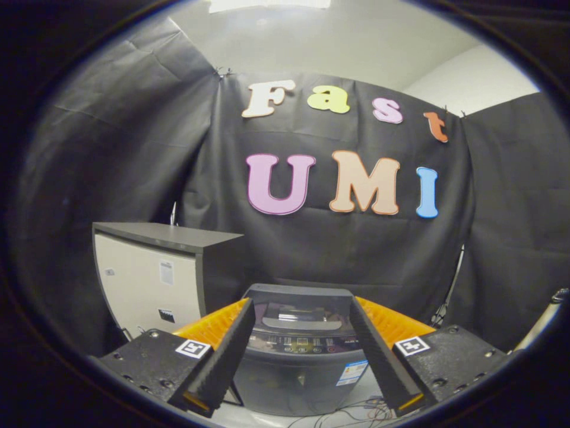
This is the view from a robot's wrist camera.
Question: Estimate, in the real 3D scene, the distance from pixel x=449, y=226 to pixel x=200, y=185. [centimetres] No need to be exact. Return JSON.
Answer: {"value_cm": 126}

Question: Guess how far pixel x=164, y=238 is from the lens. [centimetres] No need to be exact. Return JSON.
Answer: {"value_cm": 32}

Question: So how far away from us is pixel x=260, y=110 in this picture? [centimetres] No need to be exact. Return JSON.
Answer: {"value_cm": 85}

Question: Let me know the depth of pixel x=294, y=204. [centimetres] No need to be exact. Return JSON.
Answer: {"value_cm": 80}

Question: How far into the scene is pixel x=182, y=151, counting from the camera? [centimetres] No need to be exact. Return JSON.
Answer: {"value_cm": 75}

